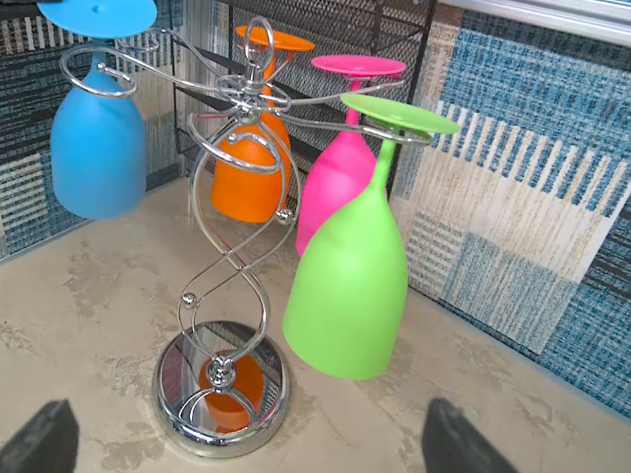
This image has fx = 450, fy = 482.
| sensor-to-point x=345, y=371 distance | 32.3cm |
| sensor-to-point x=621, y=143 distance | 50.9cm |
| point x=440, y=395 range from camera | 56.2cm |
| point x=104, y=250 distance from lens | 62.8cm |
| sensor-to-point x=151, y=318 distance | 55.6cm |
| point x=607, y=431 camera distance | 57.3cm |
| distance between point x=104, y=250 and point x=607, y=431 | 64.3cm |
